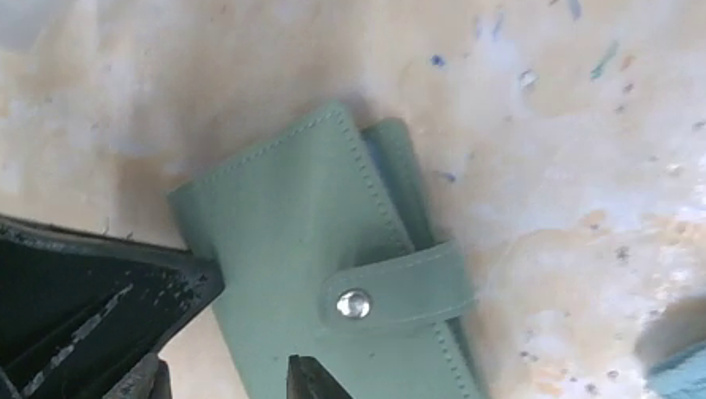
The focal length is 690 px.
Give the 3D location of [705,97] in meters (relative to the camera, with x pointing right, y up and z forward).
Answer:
(0.091, 0.026, 0.198)

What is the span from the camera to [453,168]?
0.216 meters

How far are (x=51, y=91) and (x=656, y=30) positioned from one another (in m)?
0.196

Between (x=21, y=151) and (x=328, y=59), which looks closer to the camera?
(x=328, y=59)

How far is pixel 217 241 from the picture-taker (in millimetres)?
223

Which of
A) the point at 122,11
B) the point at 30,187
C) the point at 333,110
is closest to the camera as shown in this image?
the point at 333,110

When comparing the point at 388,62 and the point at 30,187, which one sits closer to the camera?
the point at 388,62

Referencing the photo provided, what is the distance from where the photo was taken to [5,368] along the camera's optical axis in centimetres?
16.5

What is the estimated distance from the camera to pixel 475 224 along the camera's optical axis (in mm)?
217

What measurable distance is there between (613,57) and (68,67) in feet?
0.582

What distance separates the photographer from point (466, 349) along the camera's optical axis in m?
0.220

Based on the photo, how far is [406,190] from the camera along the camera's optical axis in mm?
220

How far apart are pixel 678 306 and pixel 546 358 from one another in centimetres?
3.9

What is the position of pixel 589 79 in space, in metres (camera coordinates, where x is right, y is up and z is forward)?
(0.064, 0.032, 0.204)

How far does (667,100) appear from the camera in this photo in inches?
7.89

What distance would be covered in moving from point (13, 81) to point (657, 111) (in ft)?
0.709

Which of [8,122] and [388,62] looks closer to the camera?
[388,62]

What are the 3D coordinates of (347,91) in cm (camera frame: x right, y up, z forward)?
(-0.3, 3.3, 22.0)

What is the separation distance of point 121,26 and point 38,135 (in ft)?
0.179

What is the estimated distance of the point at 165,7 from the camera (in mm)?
230

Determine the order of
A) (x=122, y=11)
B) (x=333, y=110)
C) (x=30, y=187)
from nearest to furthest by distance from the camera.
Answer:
(x=333, y=110) < (x=122, y=11) < (x=30, y=187)

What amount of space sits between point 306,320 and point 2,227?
9.7cm

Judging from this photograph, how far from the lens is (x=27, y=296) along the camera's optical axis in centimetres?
17.0
